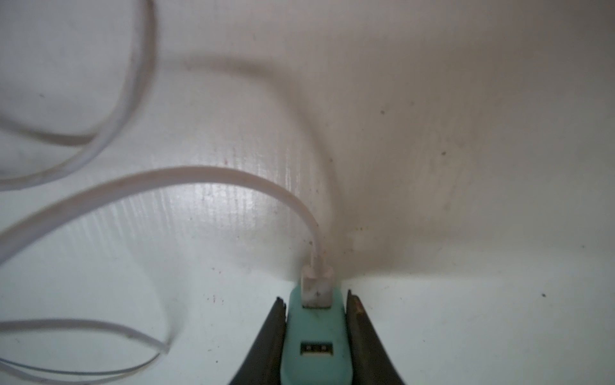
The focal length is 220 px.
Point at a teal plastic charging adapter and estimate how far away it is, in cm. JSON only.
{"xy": [317, 360], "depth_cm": 7.1}
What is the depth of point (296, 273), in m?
0.11
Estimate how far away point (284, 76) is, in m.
0.07
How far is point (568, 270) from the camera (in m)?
0.11
